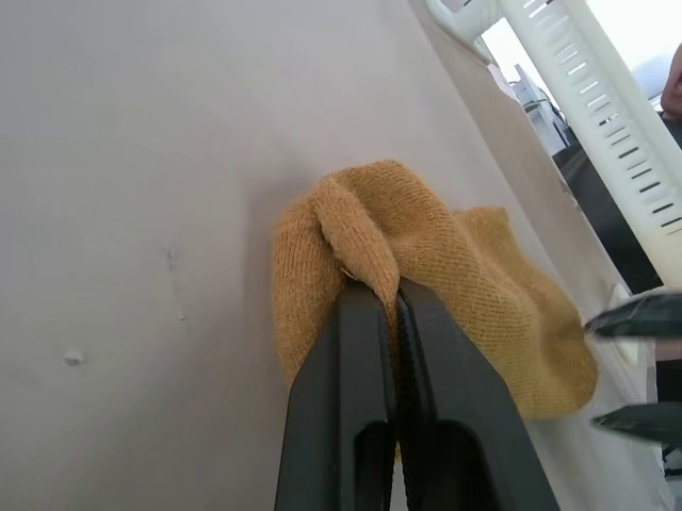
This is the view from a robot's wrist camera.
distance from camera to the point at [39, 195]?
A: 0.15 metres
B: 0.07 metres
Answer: B: 0.07 metres
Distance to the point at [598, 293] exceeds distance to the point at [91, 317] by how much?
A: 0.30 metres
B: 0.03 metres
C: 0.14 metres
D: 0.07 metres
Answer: A: 0.30 metres
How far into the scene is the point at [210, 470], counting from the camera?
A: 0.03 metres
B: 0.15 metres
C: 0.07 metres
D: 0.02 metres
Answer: C: 0.07 metres
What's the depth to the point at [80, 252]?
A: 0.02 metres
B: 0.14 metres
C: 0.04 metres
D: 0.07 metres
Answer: D: 0.07 metres
